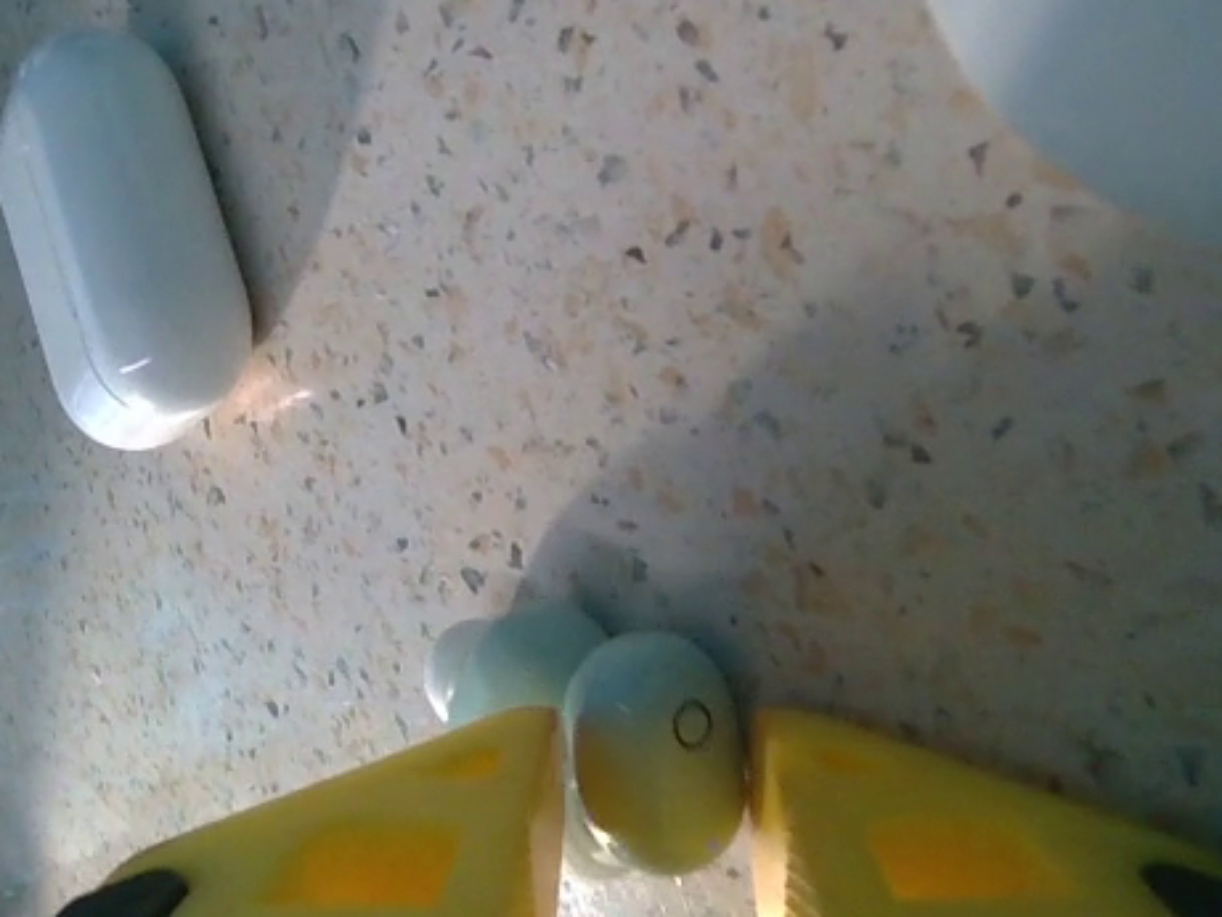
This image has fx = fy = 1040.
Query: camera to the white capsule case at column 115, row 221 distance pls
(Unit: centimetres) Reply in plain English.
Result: From the viewpoint of this photo, the white capsule case at column 115, row 221 is 14cm away.
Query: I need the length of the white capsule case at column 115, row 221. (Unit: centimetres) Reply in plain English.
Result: In real life, the white capsule case at column 115, row 221 is about 6cm long.
